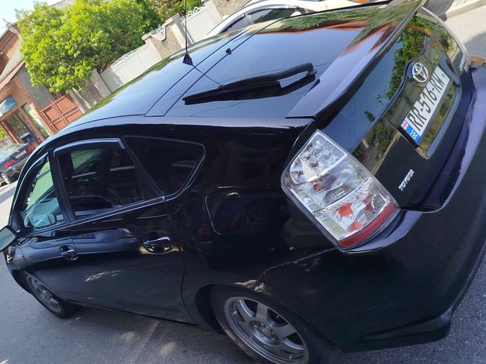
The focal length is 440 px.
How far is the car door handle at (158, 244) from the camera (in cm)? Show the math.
Edge pixels: (144, 249), (172, 242)
Physical size: about 12.3 cm
Size in pixels = sqrt((172 - 144)^2 + (249 - 242)^2) = 29 px
Distance from the camera = focal length * physical size / size in pixels = 440 * 12.3 / 29 = 186.6 cm
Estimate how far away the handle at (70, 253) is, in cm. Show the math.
Edge pixels: (60, 254), (78, 254)
Physical size: about 10.8 cm
Size in pixels = 78 - 60 = 18 px
Distance from the camera = focal length * physical size / size in pixels = 440 * 10.8 / 18 = 264.0 cm
